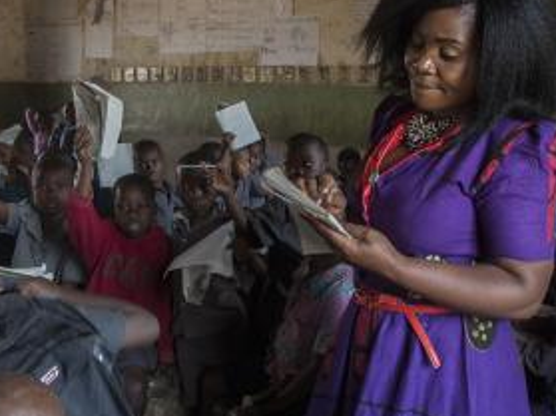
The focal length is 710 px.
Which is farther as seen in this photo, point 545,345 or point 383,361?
point 545,345

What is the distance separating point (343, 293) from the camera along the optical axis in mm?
2121

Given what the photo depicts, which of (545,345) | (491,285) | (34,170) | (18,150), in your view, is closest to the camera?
(491,285)

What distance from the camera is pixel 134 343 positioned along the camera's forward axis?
149 cm

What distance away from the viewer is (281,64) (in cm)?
706

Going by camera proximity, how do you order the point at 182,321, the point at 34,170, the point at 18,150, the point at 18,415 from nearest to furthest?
1. the point at 18,415
2. the point at 182,321
3. the point at 34,170
4. the point at 18,150

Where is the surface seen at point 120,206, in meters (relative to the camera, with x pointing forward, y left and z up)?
(2.64, 0.60, 0.01)

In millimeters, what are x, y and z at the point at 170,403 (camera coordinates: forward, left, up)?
(2546, 395, -712)

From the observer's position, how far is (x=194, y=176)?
3.27 metres

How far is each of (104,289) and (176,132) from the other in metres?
5.47

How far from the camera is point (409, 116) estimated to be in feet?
4.46

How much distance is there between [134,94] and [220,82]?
1.31 m

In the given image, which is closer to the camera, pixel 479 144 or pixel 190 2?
pixel 479 144

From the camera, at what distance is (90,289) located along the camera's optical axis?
8.62ft

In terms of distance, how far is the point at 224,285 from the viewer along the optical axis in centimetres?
252

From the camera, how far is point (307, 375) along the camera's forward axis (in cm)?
213

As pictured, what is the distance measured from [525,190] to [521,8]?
0.29 meters

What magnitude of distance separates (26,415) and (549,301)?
2166mm

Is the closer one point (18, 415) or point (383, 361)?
point (18, 415)

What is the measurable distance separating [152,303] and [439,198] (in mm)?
1652

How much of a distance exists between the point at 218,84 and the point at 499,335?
6529 mm

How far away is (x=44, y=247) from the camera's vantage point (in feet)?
9.04

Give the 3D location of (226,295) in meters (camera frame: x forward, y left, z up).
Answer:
(2.52, 0.19, -0.31)
